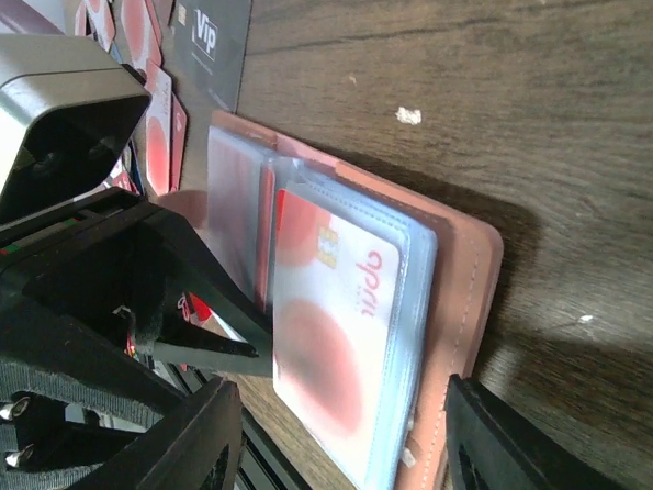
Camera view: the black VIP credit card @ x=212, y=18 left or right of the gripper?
Left, as far as I can tell.
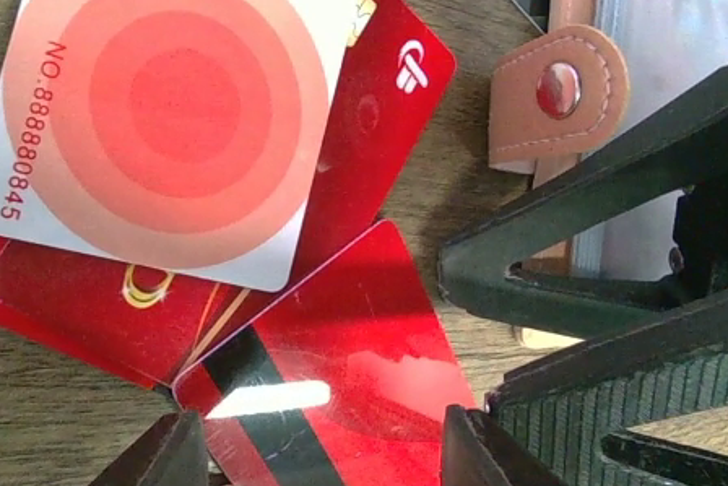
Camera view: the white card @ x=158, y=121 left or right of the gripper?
Left, as far as I can tell.
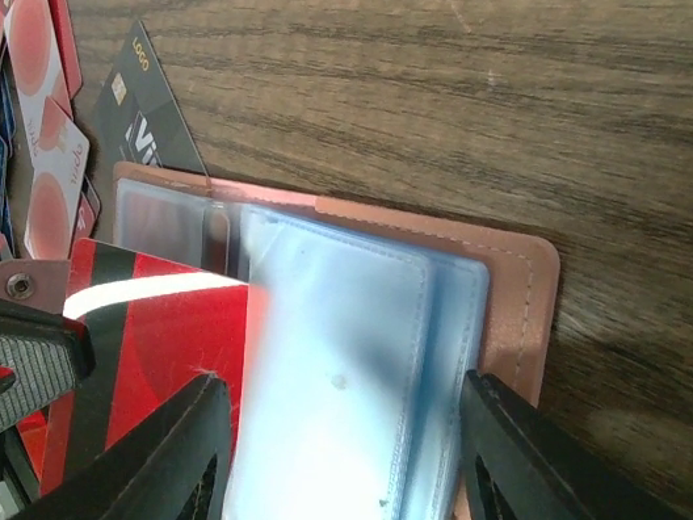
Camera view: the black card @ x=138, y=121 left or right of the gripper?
Left, as far as I can tell.
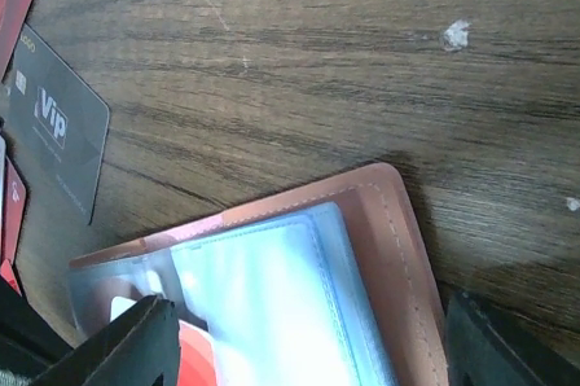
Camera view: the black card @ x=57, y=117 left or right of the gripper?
Left, as far as I can tell.
